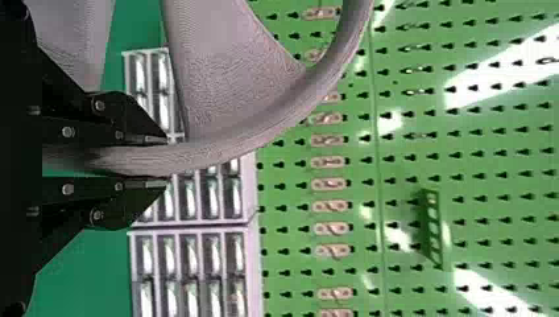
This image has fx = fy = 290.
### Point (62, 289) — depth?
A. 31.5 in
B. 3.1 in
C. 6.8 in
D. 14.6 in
D

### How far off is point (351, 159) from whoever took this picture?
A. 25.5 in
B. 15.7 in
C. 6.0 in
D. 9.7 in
A

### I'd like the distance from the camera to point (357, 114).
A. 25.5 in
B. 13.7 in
A

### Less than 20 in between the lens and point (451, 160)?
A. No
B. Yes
A

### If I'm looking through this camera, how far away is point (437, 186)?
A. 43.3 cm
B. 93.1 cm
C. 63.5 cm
C

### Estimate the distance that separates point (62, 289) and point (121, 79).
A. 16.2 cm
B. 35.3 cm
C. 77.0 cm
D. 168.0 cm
B

